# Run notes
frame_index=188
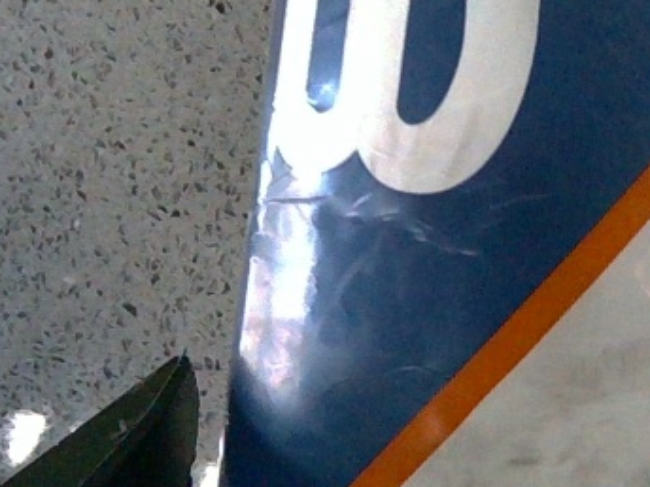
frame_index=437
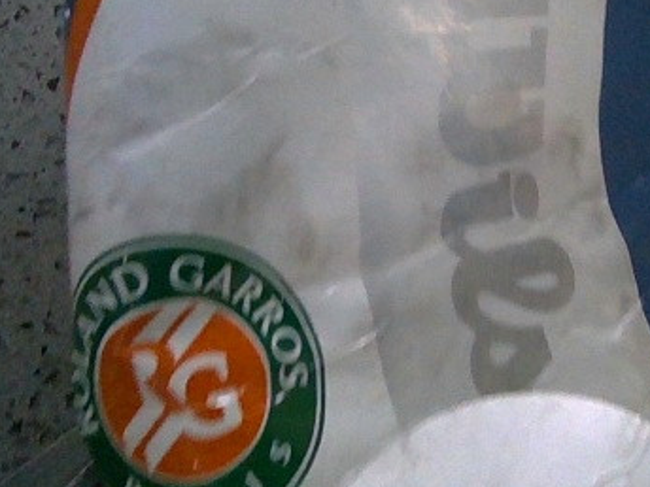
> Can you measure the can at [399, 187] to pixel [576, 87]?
Somewhere around 2.3 centimetres.
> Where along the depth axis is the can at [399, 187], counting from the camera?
I'd estimate 7.2 centimetres.
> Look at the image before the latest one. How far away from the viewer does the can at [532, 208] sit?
The camera is 6.9 centimetres from the can at [532, 208].
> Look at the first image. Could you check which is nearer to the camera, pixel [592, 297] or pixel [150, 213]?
Pixel [592, 297] is nearer the lens.
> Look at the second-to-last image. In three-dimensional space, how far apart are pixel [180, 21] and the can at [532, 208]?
Just about 12.7 centimetres.
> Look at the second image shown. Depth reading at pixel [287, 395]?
7.0 centimetres, roughly.
